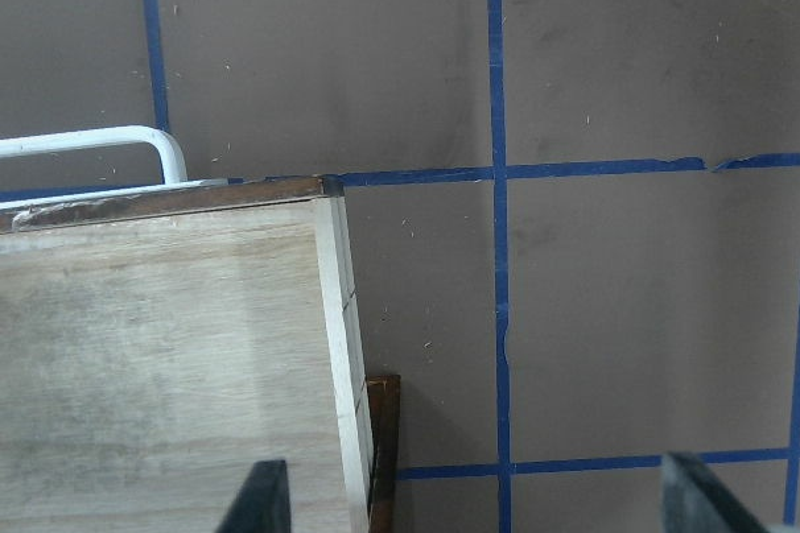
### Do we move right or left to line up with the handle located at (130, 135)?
Left

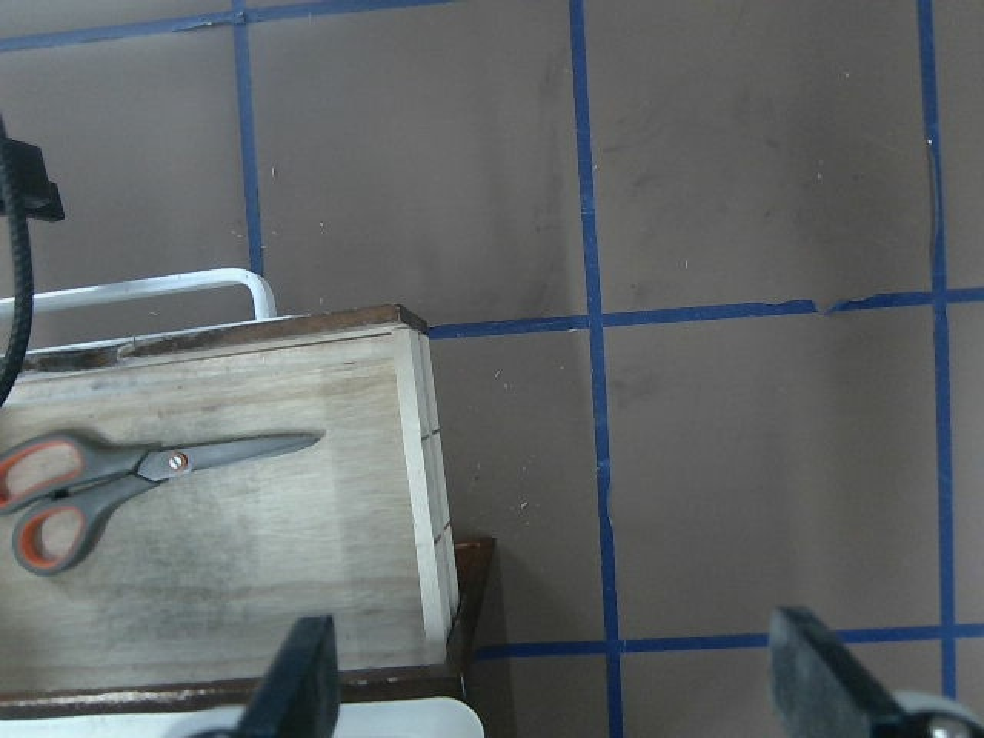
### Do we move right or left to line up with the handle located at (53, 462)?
Left

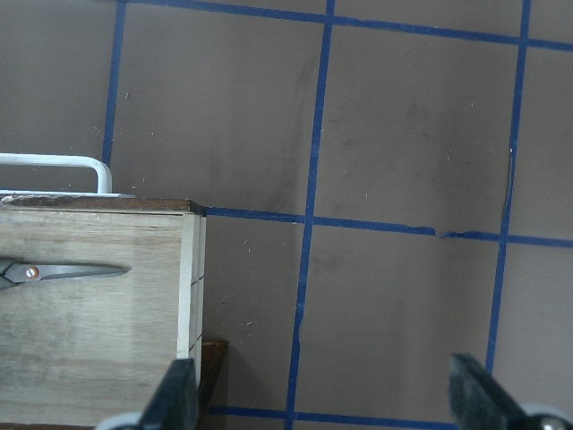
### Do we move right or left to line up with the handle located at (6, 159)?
Left

